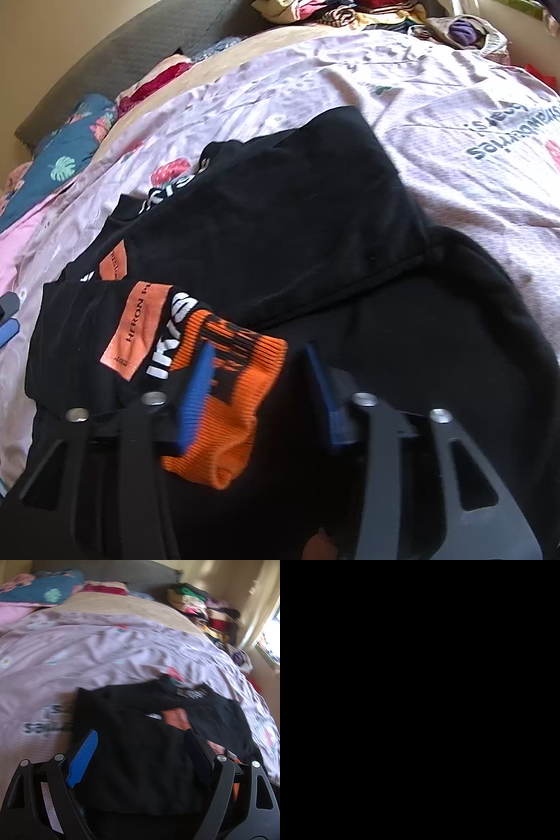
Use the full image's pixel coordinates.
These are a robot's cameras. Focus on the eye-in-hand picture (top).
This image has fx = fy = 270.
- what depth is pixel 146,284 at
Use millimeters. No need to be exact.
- Approx. 165mm
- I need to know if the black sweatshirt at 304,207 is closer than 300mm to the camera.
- Yes
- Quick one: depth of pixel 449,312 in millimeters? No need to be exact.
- Approx. 100mm
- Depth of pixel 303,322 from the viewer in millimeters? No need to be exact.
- Approx. 131mm
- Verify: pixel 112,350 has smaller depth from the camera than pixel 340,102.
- Yes
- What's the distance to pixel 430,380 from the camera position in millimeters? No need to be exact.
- Approx. 90mm
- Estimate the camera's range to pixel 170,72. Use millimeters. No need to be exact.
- Approx. 1067mm
